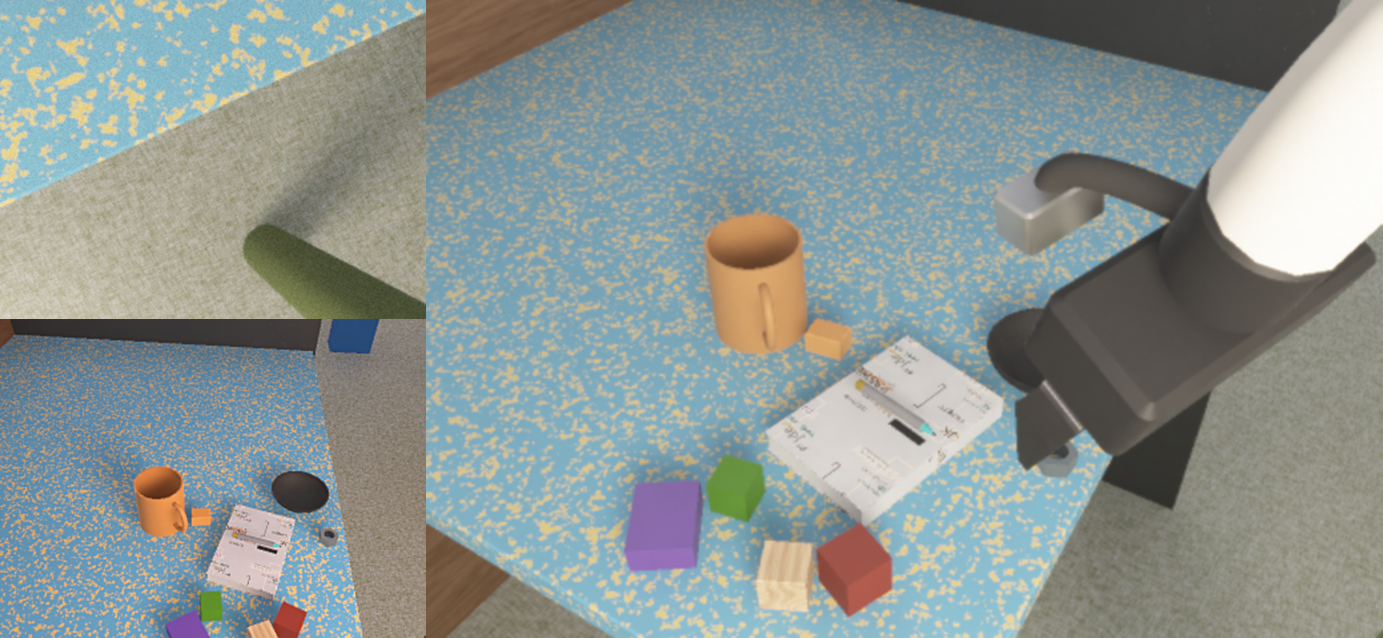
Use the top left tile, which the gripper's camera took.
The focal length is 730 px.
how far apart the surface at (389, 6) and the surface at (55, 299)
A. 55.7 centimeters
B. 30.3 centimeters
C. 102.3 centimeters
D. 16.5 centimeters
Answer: C. 102.3 centimeters
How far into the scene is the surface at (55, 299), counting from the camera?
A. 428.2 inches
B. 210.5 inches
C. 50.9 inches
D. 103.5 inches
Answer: C. 50.9 inches
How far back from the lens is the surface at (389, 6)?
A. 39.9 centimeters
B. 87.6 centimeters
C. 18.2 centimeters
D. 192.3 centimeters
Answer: A. 39.9 centimeters
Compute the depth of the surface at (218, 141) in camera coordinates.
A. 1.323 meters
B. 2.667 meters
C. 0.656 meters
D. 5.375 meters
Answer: A. 1.323 meters
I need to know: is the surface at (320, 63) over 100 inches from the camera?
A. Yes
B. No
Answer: B. No
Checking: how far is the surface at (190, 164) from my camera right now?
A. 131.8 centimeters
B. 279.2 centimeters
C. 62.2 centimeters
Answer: A. 131.8 centimeters
